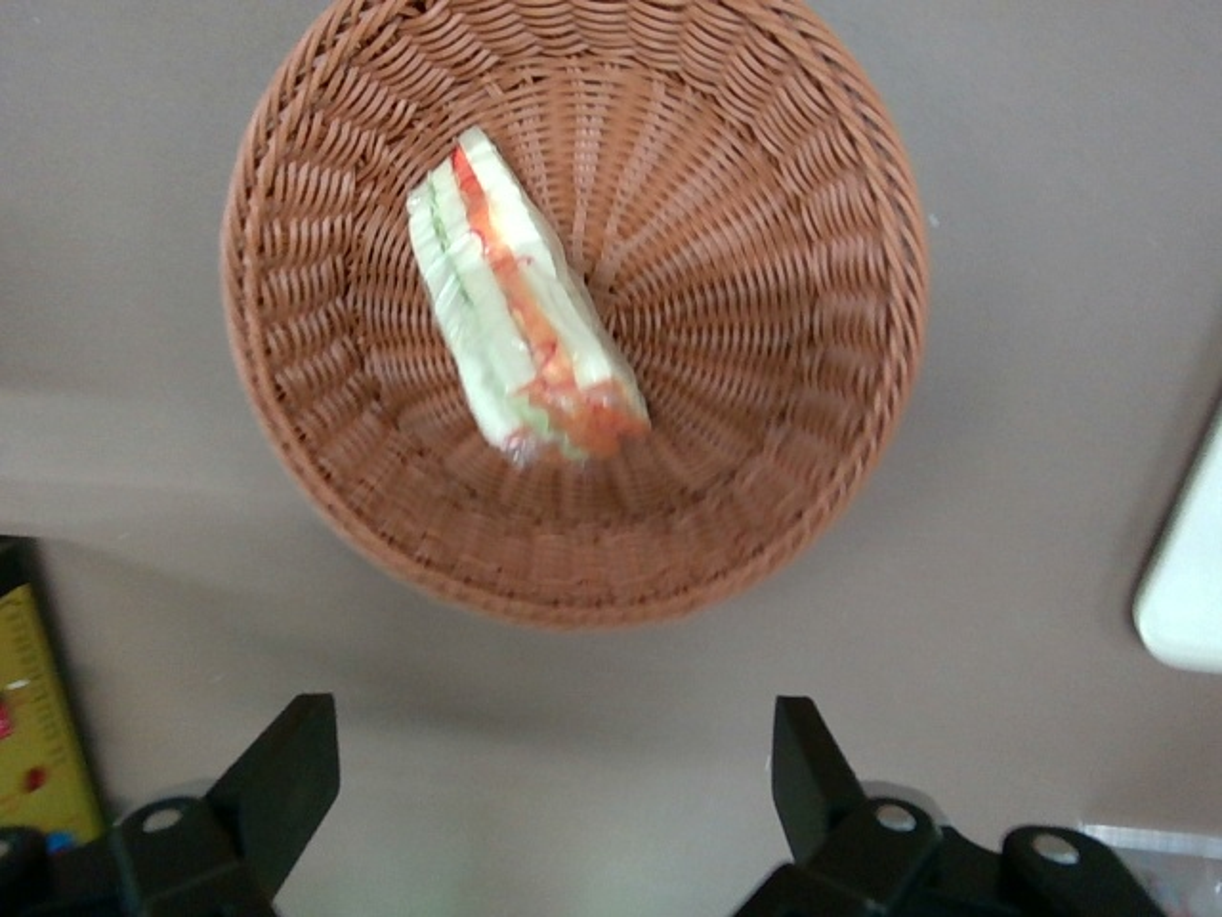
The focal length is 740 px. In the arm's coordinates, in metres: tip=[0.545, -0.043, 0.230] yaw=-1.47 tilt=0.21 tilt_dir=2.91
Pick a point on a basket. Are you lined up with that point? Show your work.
Basket: pixel (707, 151)
Going straight down, the gripper lands at: (619, 412)
Error right in the image ≈ 0.039 m
Error up in the image ≈ 0.122 m
Image right, in the arm's axes = (cos(yaw), sin(yaw)) = (cos(-1.47), sin(-1.47)) = (0.101, -0.995)
Image up, in the arm's axes = (-sin(yaw), cos(yaw)) = (0.995, 0.101)
Move = error right × image right + error up × image up = 0.039 × (0.101, -0.995) + 0.122 × (0.995, 0.101) = (0.125, -0.026) m
Goal = tip + move = (0.545, -0.043) + (0.125, -0.026) = (0.670, -0.069) m
Distance to move = √(0.125² + (-0.026)²) = 0.128 m
Lined up (within 0.02 m)? 0.128 ≥ 0.02, so no
